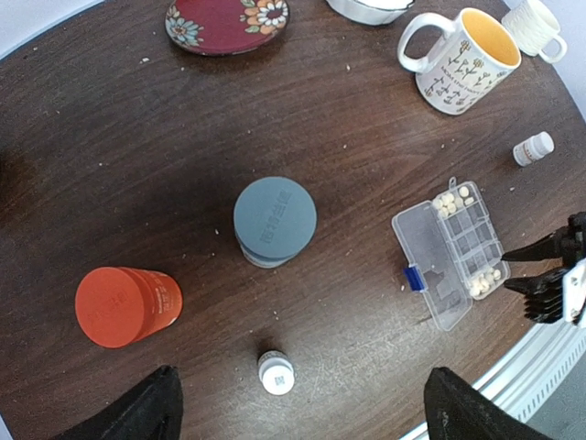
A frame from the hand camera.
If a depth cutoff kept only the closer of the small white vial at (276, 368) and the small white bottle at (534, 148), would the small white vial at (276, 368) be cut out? no
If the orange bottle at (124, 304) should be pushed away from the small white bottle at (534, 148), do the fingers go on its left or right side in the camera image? right
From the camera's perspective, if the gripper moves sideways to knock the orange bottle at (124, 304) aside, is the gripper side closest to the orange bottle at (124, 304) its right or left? left
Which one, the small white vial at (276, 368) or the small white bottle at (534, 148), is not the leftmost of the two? the small white bottle
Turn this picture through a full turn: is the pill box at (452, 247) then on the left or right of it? right
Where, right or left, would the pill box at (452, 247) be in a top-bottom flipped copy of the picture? right
